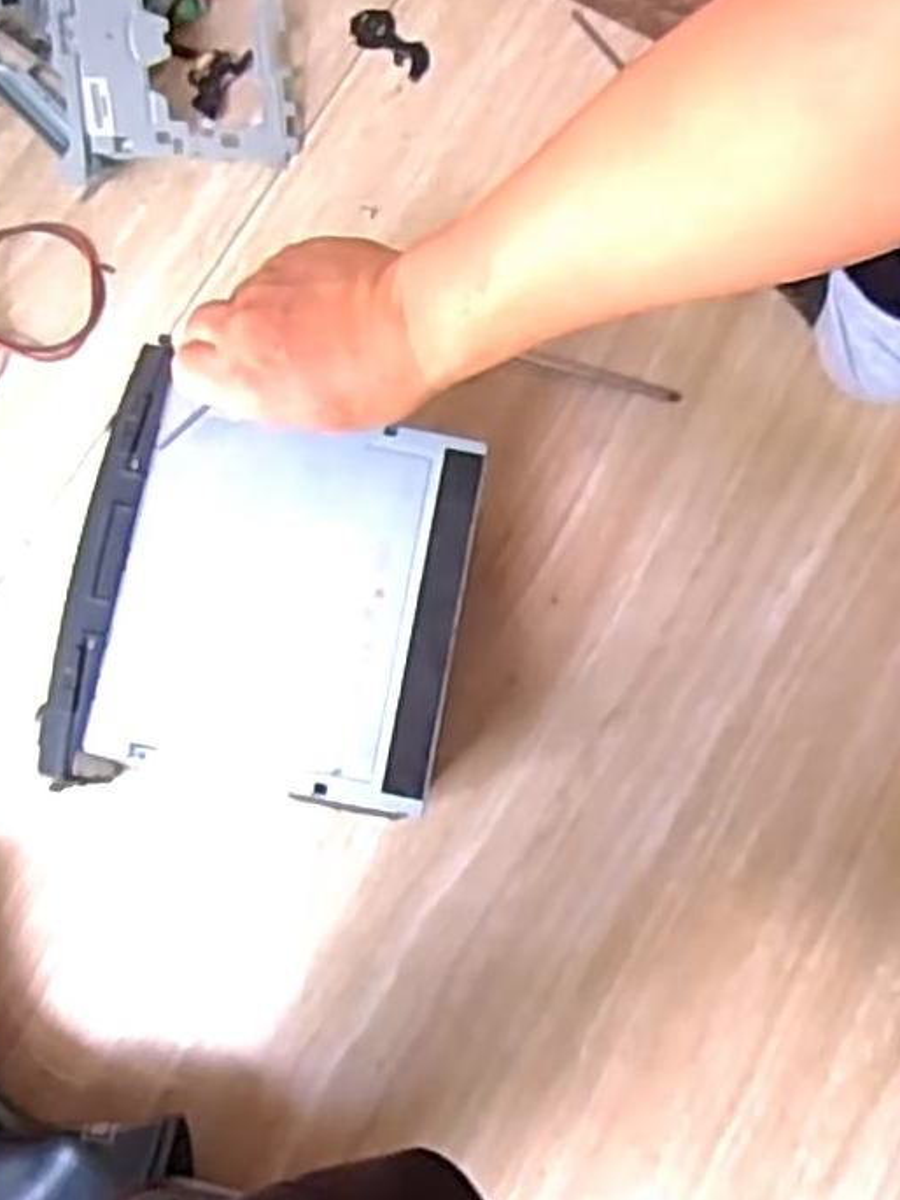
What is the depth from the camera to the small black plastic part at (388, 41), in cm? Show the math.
Opposite edges: (351, 17), (430, 64)
True size across the view ≈ 5.7 cm
Apparent size = sqrt((430 - 351)^2 + (64 - 17)^2) = 92 px
Focal length ≈ 1170 px
Depth = focal length * true size / apparent size = 1170 * 5.7 / 92 = 72.5 cm
